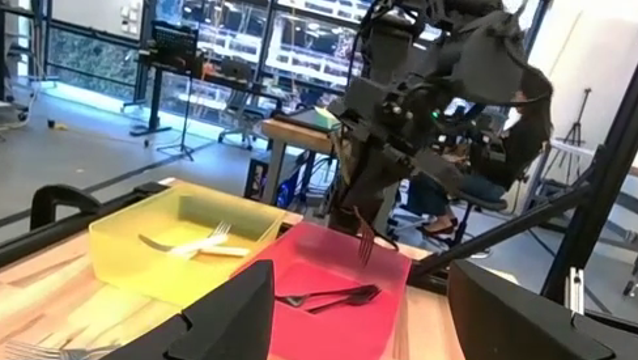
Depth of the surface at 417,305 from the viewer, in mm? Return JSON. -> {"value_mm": 635}
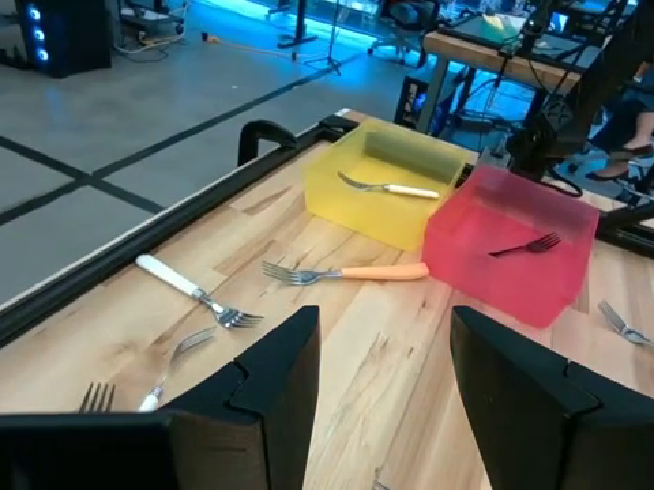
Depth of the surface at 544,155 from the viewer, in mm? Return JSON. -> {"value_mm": 651}
